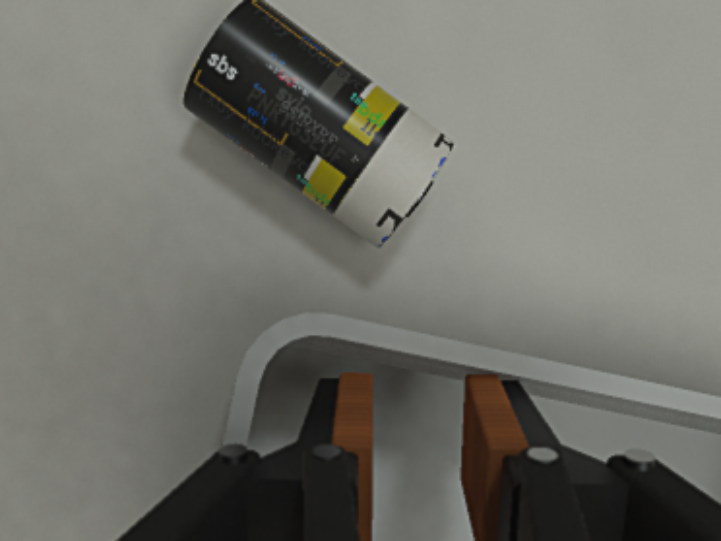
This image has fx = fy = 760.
Of the two, the point at (714, 231) and the battery at pixel (314, 121), the one nearest the camera is the battery at pixel (314, 121).
Between the point at (183, 68) and the battery at pixel (314, 121), the distance is 5.2 cm.
In the comparison between the point at (183, 68) and the point at (311, 95), the closer to the camera is the point at (311, 95).
